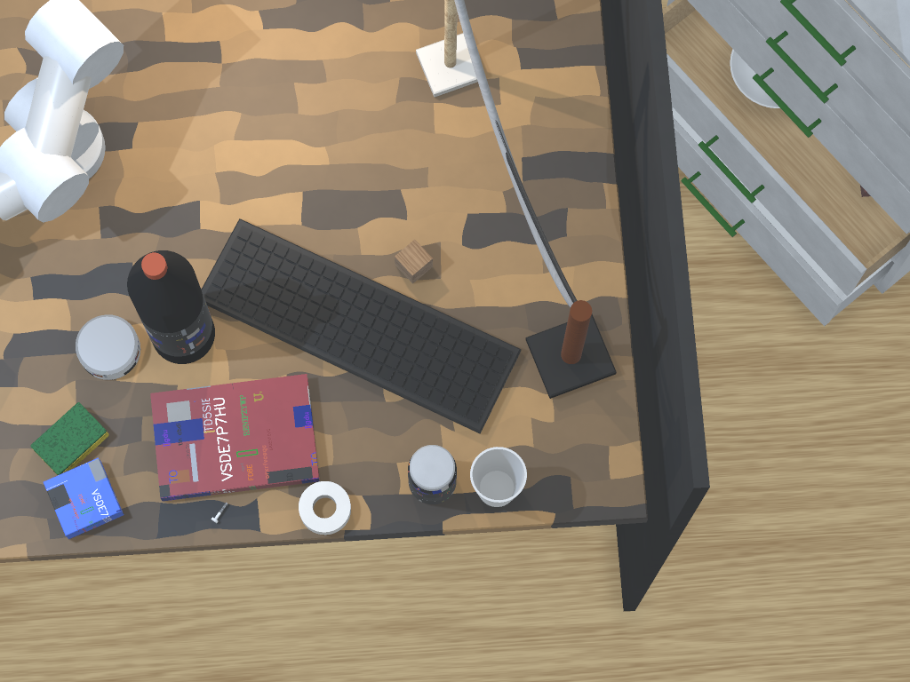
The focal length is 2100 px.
Please estimate how far the cup at x=498, y=476 lies from the block at x=413, y=261. Give it in centimetres. Digits only. 32
please estimate depth for the cup at x=498, y=476
Give it in centimetres. Digits only. 284
Measure how far the can at x=107, y=347 and the point at x=81, y=569 are from each other. Give it in centimetres. Digits only. 86
Distance between the point at x=390, y=292 and the point at x=209, y=427 please
Give it in centimetres. Digits only. 31
Tell me the distance from the camera to the point at x=541, y=168. Give it in centimetres. Digits only. 296
